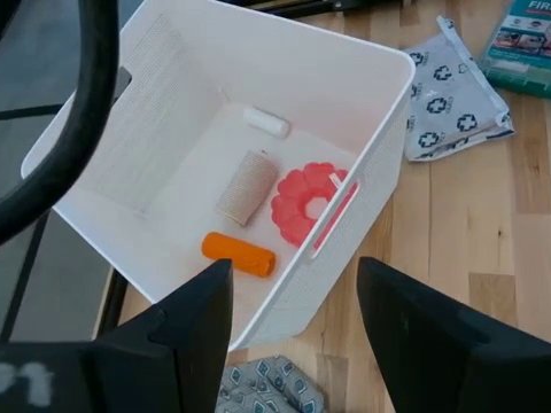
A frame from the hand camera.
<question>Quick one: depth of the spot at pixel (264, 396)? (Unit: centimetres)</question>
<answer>44.5 cm</answer>
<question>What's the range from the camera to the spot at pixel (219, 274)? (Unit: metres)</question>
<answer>0.092 m</answer>
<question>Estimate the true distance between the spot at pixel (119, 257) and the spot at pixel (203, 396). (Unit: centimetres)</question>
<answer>32.5 cm</answer>
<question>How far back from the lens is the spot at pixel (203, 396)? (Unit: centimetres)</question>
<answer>7.5 cm</answer>
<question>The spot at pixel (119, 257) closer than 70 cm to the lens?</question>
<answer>Yes</answer>
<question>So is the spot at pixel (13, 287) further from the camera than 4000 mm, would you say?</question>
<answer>No</answer>
